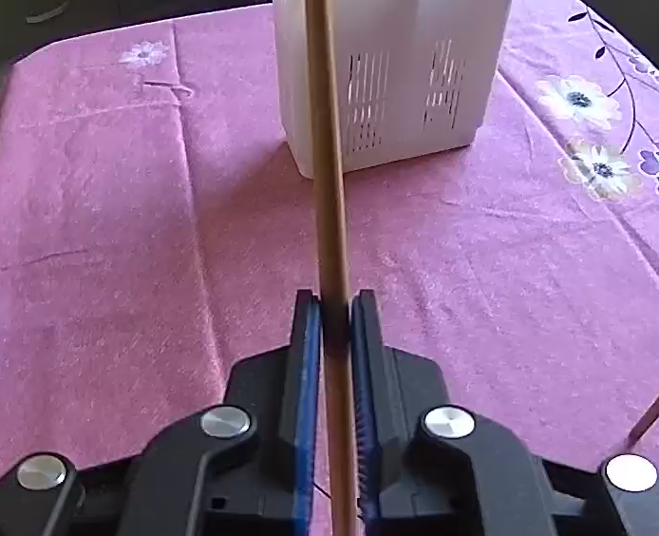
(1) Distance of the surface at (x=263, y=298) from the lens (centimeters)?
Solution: approximately 32.3cm
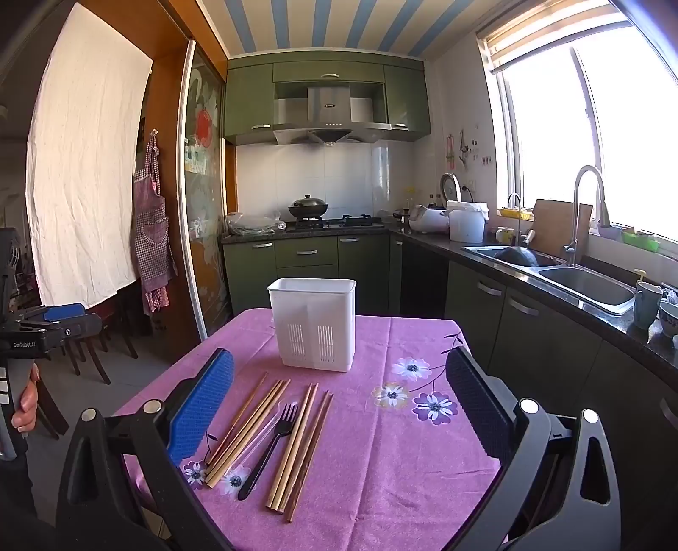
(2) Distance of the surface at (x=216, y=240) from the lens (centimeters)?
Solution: approximately 176.1cm
